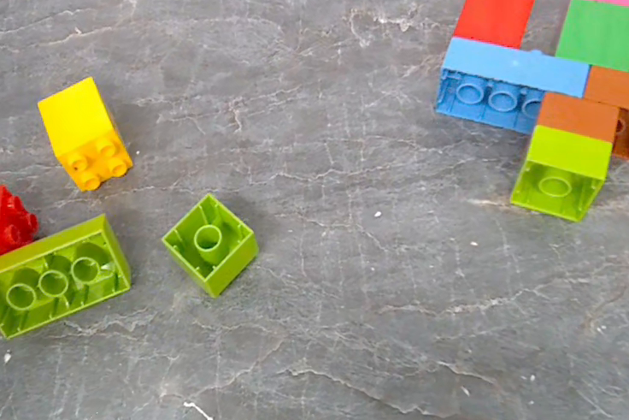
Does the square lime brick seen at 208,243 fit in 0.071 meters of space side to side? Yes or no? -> yes
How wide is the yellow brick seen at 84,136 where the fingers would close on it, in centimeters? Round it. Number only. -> 3
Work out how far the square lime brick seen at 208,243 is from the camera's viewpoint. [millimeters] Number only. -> 277
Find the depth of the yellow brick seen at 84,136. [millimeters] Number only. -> 292
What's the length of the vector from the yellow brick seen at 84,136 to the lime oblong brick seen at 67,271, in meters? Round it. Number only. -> 0.07
